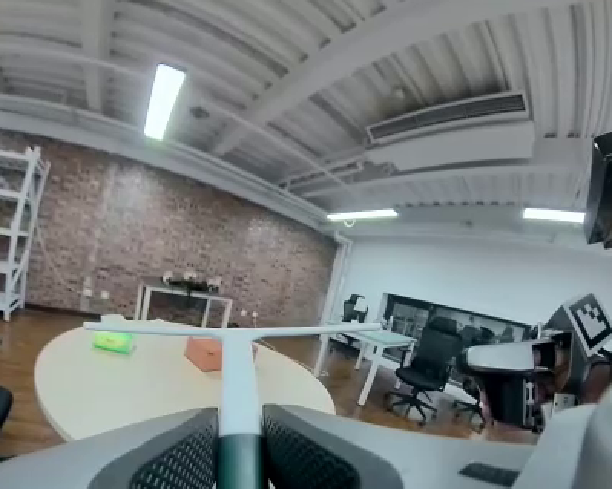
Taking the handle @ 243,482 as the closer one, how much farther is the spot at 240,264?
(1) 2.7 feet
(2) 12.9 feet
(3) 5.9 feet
(2)
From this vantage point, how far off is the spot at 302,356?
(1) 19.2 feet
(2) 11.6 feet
(2)
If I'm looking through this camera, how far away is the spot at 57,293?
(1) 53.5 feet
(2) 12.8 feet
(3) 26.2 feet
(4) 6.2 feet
(4)
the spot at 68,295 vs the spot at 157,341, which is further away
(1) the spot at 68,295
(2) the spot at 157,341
(1)
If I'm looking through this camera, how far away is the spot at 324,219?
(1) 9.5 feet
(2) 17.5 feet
(2)
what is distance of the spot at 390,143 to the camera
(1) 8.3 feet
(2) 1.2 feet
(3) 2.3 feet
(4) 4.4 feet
(1)
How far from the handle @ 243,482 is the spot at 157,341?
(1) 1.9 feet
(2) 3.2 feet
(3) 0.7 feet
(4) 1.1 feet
(2)
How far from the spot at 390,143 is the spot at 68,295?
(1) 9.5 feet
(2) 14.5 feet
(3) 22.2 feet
(2)
